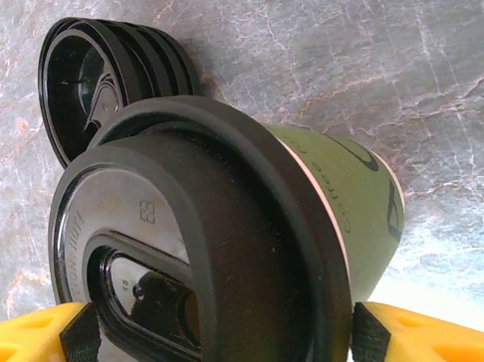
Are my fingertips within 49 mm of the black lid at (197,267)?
yes
